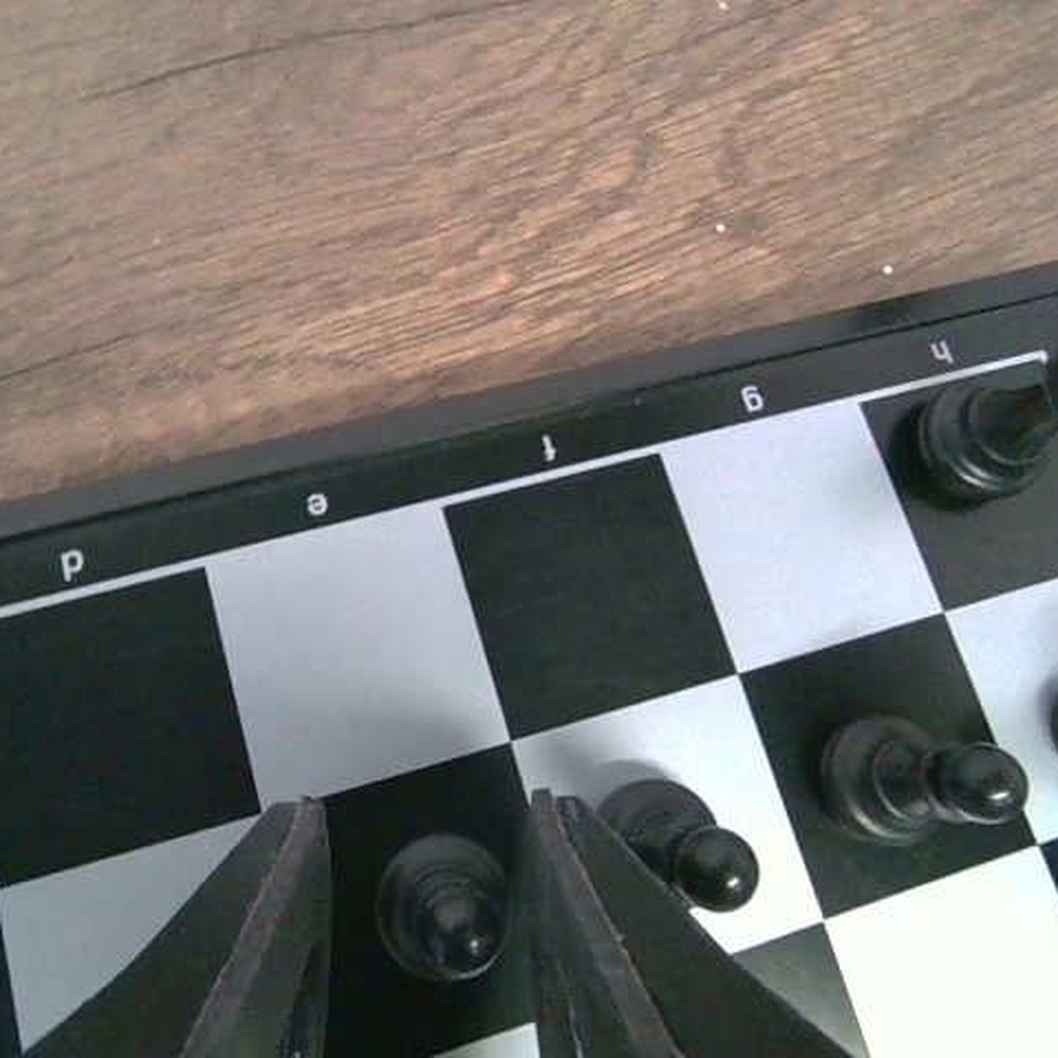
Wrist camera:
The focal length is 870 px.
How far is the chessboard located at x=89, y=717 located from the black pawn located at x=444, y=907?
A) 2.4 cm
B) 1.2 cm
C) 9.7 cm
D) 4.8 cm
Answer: D
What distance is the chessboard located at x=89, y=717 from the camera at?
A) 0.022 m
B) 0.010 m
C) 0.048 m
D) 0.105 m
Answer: D
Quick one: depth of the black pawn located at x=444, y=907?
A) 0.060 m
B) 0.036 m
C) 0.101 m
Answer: C
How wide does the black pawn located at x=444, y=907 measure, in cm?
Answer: 1.6 cm
